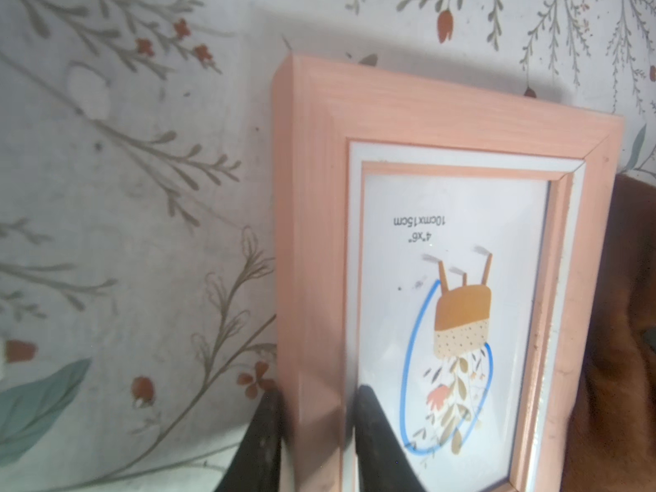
Prompt: How far into the scene is the spot at x=28, y=182, counting from the camera? Roughly is fine.
Response: It's 0.06 m away.

Prompt: Straight-line distance, the spot at x=314, y=154 to the spot at x=6, y=409? Roughly is fine.
Response: Around 0.09 m.

Prompt: Where along the depth axis is the spot at x=6, y=409, counting from the camera? Roughly is fine.
Response: 0.07 m from the camera.

Prompt: So how far away from us is the spot at x=518, y=171 in this picture? Roughly is fine.
Response: Looks like 0.10 m.

Prompt: Find the distance between the spot at x=235, y=109 and the camera. Roughly is fine.
Response: Depth: 0.08 m.

Prompt: I'd like to know which is nearer the camera: the spot at x=396, y=56 or the spot at x=314, y=154.
Response: Should be the spot at x=314, y=154.

Prompt: What's the camera's distance to the spot at x=71, y=471? Roughly is fine.
Response: The spot at x=71, y=471 sits about 0.07 m away.

Prompt: What's the length of the vector from the spot at x=518, y=171 to the spot at x=235, y=109? Roughly is fine.
Response: About 0.10 m, straight-line.

